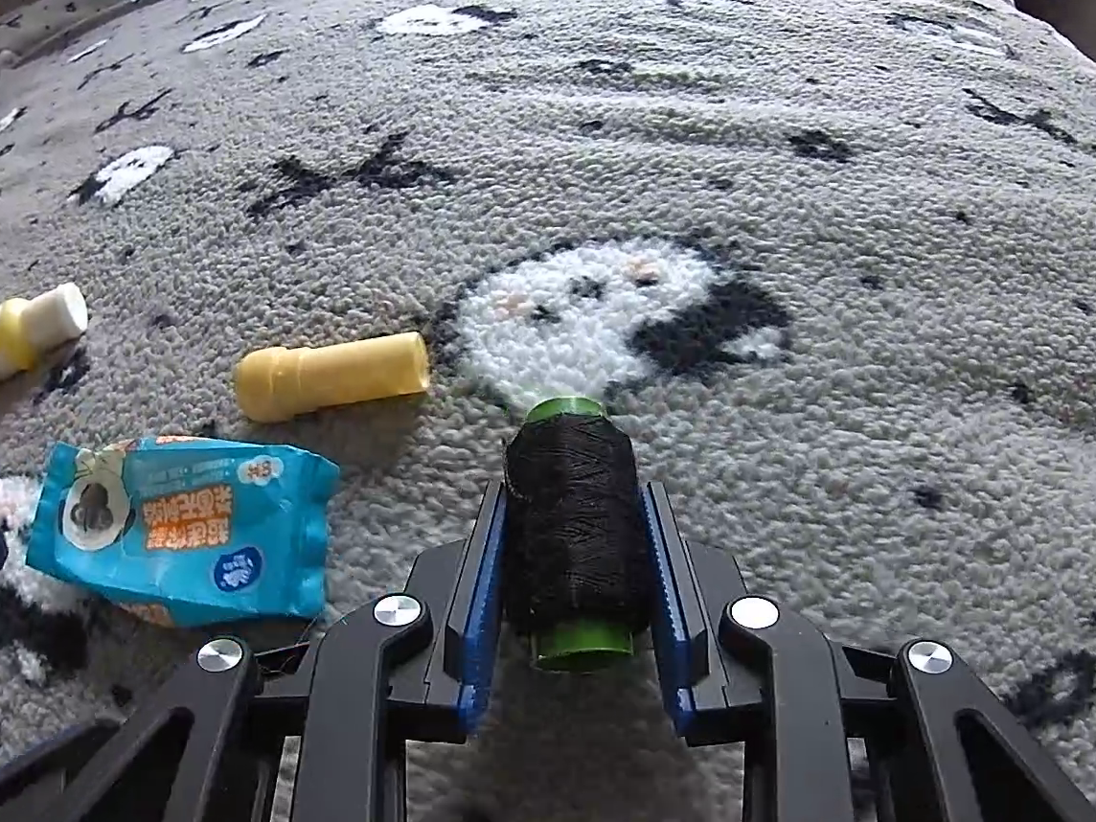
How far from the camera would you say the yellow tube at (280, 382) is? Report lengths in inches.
5.7 inches

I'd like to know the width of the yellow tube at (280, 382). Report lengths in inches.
0.6 inches

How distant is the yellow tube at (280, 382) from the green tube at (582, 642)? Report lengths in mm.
106 millimeters

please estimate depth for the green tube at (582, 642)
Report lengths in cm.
8.8 centimeters

